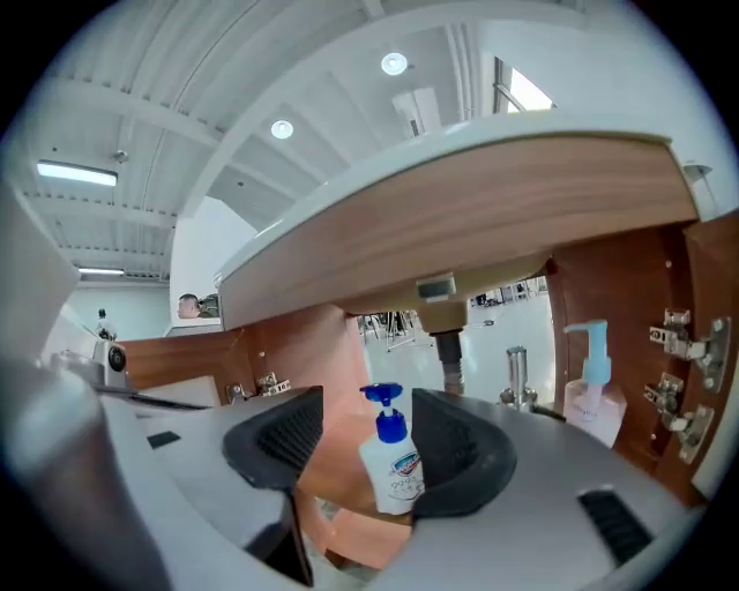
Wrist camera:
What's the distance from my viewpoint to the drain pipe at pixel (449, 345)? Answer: 23.9 cm
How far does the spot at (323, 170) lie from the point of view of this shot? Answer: 544.2 cm
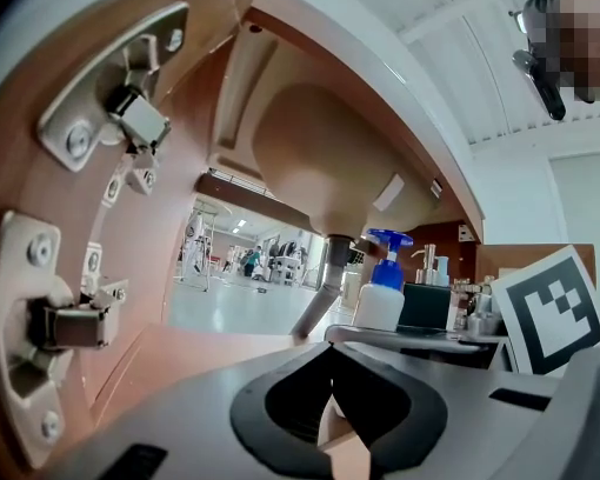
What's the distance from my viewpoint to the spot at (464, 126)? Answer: 159.7 cm
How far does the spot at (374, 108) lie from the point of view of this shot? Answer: 13.2 cm
